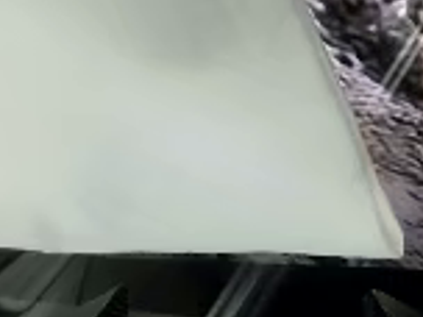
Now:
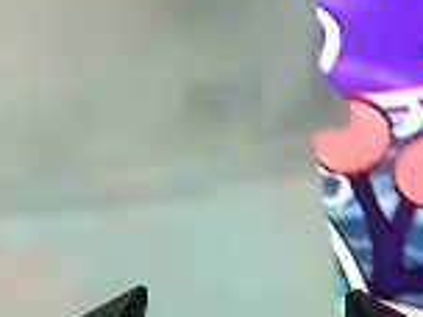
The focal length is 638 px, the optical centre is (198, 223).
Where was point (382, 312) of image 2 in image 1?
on the gripper
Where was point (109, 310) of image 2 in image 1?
on the gripper
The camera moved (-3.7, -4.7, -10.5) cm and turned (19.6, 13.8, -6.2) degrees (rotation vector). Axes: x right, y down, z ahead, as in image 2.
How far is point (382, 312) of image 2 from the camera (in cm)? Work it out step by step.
In image 1: it moves with the camera, so can't triangulate
Depth by eye ≈ 15.6 cm
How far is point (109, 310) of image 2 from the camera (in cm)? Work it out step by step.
In image 1: it moves with the camera, so can't triangulate
Depth by eye ≈ 15.6 cm
